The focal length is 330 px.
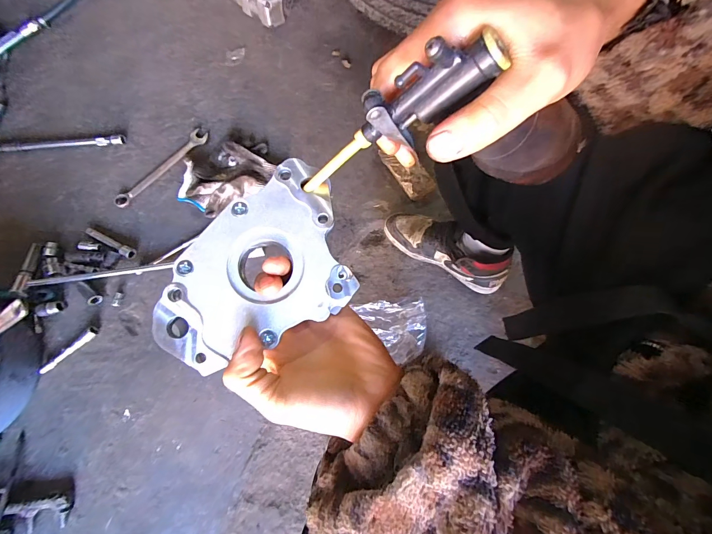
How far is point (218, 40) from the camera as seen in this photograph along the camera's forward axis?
840 millimetres

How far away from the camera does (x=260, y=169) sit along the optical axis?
0.73 meters

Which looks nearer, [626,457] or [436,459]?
[436,459]

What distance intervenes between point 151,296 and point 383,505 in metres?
0.68

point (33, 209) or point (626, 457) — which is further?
point (33, 209)

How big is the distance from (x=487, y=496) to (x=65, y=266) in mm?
858

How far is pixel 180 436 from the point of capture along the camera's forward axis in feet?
2.08

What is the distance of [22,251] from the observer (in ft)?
2.35

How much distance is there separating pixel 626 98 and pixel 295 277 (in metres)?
0.26

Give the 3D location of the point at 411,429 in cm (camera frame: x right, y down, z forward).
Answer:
(3.4, 10.0, 20.3)

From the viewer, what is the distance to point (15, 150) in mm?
761

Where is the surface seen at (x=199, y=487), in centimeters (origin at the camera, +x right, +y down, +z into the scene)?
(-30.4, 42.8, 64.2)

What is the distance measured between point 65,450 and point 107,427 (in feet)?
0.28

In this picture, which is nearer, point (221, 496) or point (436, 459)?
point (436, 459)

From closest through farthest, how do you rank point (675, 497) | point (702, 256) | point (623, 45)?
1. point (623, 45)
2. point (675, 497)
3. point (702, 256)

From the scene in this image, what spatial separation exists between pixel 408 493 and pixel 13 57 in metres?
1.30

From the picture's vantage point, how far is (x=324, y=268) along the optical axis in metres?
0.24

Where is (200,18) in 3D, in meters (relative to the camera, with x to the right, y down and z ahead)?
(-0.401, -0.642, 0.853)

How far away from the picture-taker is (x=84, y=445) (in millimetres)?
617

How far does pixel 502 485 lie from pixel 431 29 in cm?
25.2

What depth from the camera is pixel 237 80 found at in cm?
81.2

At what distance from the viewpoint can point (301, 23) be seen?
0.85 metres

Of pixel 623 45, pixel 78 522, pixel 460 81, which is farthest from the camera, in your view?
pixel 78 522
